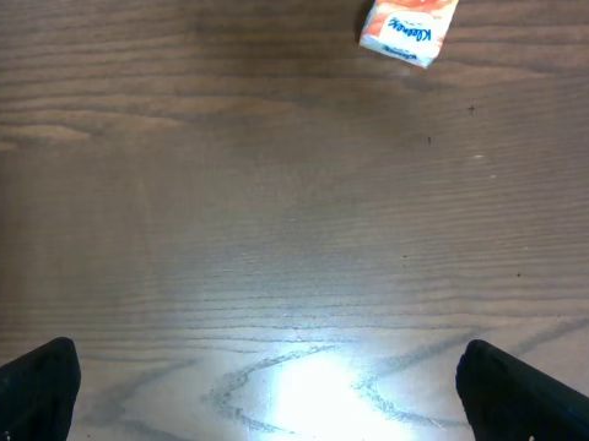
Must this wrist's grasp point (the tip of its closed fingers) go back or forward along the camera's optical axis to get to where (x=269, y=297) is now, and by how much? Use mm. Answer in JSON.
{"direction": "forward", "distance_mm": 214}

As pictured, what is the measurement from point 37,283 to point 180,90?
0.194 metres

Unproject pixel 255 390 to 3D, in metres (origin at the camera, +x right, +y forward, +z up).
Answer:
(-0.031, 0.311, -0.134)

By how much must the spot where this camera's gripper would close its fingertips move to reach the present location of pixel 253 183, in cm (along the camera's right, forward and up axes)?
(-2.4, 21.1, 6.3)

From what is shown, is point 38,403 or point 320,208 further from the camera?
point 320,208

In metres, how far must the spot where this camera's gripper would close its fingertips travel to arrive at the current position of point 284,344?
0.224

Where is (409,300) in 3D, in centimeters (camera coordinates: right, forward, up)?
(8.7, 31.0, -6.1)

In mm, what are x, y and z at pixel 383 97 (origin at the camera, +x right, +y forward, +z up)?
(66, 305, 93)

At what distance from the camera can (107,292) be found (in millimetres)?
307

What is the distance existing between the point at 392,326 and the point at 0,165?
336 mm

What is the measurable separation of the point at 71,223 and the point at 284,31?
224 millimetres

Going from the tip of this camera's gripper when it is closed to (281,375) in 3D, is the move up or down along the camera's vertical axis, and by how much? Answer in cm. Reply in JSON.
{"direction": "down", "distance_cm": 8.7}

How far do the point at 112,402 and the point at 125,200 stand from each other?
16.4 cm

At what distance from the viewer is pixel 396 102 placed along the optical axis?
0.305 meters

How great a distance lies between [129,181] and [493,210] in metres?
0.279

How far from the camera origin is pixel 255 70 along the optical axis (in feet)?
0.996

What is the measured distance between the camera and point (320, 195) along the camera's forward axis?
1.007 feet

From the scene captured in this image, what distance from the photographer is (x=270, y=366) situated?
12.22 inches

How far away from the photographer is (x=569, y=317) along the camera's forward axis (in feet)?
1.020

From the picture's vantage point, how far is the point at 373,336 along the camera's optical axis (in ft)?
1.018

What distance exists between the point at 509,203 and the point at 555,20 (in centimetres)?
13.8

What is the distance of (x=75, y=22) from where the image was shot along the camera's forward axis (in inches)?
11.83

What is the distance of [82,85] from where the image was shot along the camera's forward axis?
0.991ft

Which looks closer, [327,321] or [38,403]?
[38,403]
